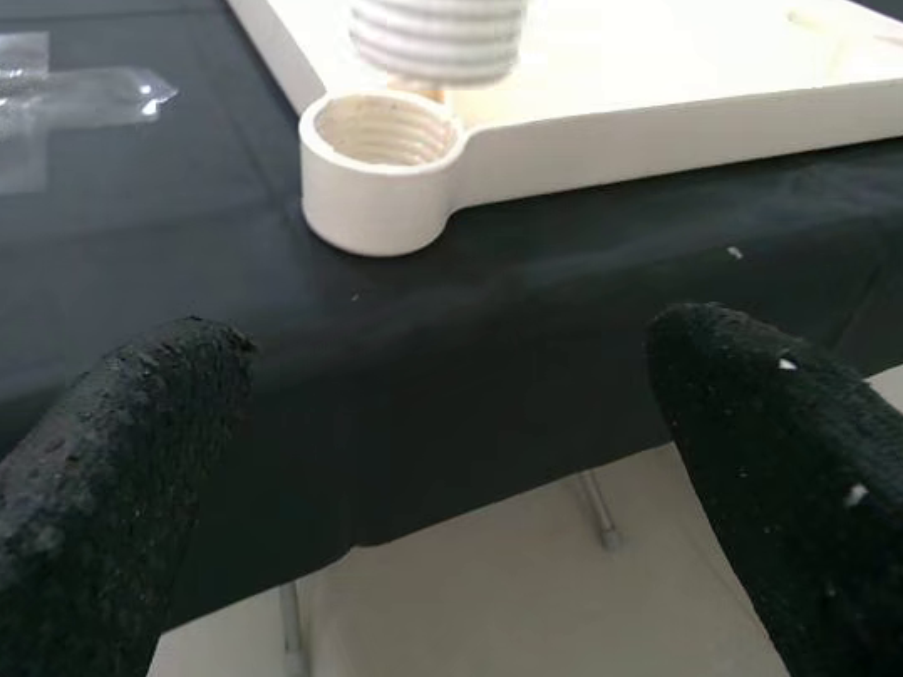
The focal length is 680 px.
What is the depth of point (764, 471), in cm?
7.4
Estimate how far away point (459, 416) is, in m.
0.26
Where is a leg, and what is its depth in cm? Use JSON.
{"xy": [608, 530], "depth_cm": 101.0}
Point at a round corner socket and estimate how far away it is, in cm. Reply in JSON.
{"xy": [381, 151], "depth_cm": 27.3}
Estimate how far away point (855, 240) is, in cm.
30.2
